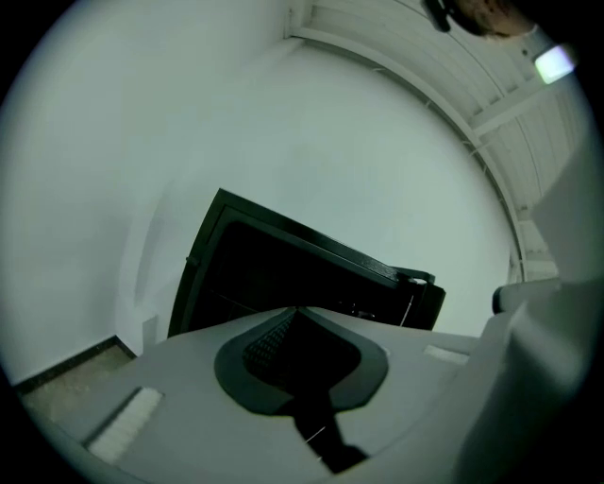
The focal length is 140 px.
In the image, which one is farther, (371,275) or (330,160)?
(330,160)

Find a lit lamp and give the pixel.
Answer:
[556, 65]

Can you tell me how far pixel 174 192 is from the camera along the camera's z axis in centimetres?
51.6

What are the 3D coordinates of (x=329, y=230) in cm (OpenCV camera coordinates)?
(12.7, -4.4, 62.0)

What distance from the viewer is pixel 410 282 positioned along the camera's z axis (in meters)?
0.21

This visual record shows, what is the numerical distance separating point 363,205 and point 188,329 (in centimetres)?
74.2

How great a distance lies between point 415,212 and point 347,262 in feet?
2.56

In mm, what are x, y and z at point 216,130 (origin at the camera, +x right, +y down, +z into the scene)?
(-423, -547, 547)

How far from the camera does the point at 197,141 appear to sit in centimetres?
52.7

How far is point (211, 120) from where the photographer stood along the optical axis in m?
0.54

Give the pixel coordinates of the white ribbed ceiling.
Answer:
(444, 67)

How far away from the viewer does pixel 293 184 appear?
60.6 centimetres

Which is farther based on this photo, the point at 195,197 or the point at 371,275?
the point at 195,197

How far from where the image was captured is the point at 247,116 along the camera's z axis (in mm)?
577

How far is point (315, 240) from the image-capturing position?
0.20 m

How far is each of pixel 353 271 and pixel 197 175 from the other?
28.79 inches

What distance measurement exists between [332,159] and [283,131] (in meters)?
0.28

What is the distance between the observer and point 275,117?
1.971ft

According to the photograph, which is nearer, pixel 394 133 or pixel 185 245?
pixel 185 245
